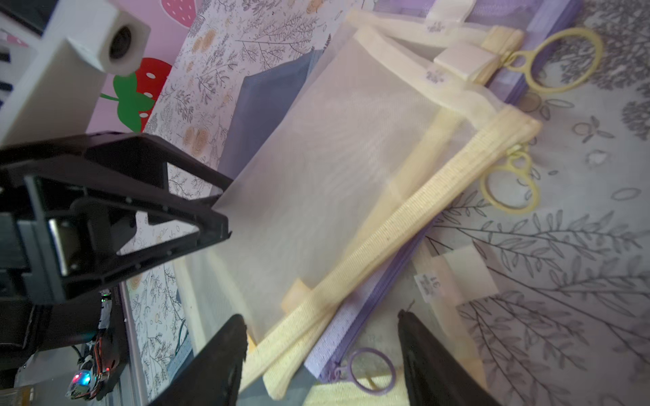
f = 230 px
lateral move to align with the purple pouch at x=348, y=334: right: 14 mm
